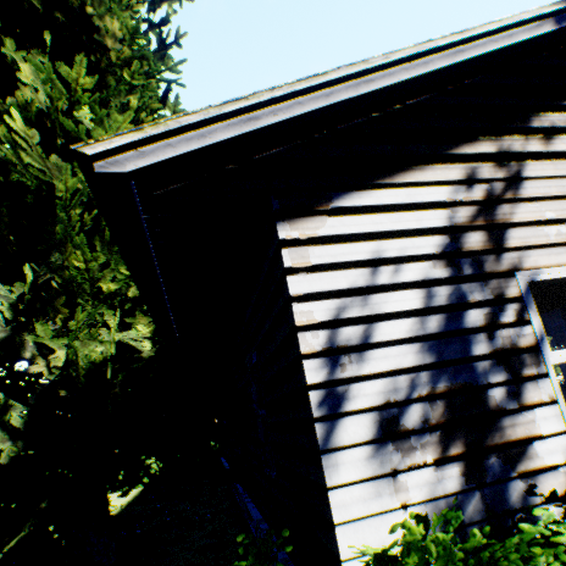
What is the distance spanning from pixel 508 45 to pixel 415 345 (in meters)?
2.89

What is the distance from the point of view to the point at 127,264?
404 cm

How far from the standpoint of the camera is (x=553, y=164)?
4.09 metres

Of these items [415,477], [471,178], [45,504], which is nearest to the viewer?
[415,477]

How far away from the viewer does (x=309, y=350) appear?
290 centimetres

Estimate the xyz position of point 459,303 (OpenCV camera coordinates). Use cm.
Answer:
(150, 18, 330)

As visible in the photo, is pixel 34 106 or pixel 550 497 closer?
pixel 550 497

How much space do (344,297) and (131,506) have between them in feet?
59.8

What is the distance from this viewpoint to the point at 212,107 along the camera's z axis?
275 centimetres

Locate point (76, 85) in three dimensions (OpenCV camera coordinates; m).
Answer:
(-4.20, -3.95, 8.41)

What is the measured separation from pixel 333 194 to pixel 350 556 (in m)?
2.77

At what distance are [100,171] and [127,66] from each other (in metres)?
10.0

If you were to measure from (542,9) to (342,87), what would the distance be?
7.57 ft

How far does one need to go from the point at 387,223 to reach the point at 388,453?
74.4 inches

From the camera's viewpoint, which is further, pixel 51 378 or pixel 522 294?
pixel 51 378

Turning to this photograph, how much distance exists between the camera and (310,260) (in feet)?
10.4

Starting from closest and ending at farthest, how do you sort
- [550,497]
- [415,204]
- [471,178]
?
[550,497] < [415,204] < [471,178]

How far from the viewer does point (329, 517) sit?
259 cm

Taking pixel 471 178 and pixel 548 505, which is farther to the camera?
pixel 471 178

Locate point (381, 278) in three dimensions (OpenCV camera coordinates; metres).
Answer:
(0.82, -0.02, 3.24)

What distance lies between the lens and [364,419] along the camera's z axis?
110 inches

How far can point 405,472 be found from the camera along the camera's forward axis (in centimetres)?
271

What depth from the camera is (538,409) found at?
3091 mm
